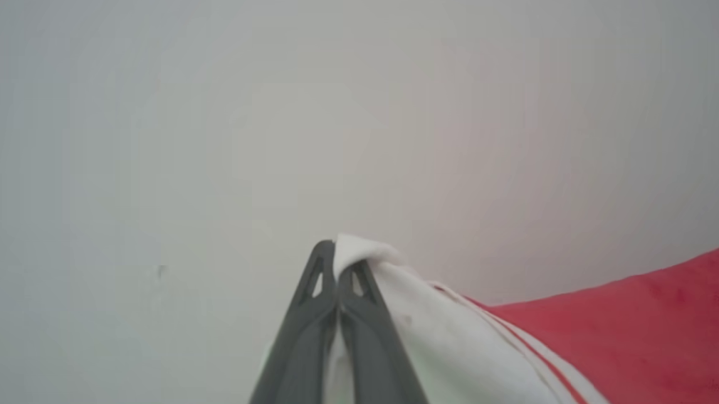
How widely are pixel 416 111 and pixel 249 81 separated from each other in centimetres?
17.0

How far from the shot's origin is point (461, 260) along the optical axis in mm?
351

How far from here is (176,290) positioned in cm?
31.7

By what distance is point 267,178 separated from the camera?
1.118 feet

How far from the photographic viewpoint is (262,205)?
0.34 meters

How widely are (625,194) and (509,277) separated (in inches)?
6.18

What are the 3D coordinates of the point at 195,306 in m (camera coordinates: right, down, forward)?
(-0.152, 0.097, 0.320)

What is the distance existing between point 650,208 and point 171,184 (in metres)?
0.49

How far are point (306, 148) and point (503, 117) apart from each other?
0.20m

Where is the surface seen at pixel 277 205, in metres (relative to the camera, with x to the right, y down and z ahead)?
(-0.080, 0.004, 0.340)

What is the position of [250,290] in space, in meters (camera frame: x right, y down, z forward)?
(-0.103, 0.084, 0.328)

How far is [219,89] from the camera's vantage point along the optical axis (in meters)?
0.33

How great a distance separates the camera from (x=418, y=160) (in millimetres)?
359

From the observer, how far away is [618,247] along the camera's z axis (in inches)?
14.91

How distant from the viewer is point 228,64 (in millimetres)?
329

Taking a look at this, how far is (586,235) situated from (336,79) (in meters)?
0.31

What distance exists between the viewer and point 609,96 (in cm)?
36.5

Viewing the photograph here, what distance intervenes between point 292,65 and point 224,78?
68mm
